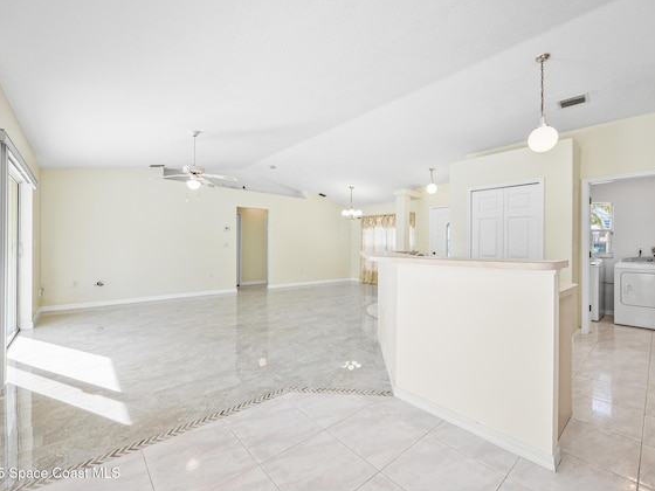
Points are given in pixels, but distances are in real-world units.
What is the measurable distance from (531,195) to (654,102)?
1483 millimetres

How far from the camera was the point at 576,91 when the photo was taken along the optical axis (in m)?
3.17

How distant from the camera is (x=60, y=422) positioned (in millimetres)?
2062

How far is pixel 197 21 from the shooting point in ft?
6.82

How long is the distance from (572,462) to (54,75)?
15.1 feet

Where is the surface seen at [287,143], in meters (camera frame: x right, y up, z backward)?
(-0.69, 1.78, -5.24)

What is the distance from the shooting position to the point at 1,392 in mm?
2449

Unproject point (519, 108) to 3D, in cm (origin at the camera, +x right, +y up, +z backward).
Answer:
(235, 167, -358)

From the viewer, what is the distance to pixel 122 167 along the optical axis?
6037 mm

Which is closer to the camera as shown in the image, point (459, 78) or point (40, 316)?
point (459, 78)

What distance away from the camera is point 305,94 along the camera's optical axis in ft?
10.9

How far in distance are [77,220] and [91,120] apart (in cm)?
293

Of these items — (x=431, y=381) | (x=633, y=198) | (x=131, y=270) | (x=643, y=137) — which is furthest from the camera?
(x=131, y=270)

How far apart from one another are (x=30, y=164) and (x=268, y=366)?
4556 mm

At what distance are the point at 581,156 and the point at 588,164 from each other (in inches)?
5.9

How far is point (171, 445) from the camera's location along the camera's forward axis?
1.78 meters

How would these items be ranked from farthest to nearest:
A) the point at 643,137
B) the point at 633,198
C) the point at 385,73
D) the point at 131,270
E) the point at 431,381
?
the point at 131,270 → the point at 633,198 → the point at 643,137 → the point at 385,73 → the point at 431,381

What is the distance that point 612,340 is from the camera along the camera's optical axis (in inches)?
141

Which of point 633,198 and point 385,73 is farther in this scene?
point 633,198

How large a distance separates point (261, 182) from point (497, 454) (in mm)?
7522

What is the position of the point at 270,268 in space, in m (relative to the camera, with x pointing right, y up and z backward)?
(-1.53, -0.62, -8.21)

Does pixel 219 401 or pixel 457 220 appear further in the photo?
pixel 457 220

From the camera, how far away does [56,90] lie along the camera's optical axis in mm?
2862
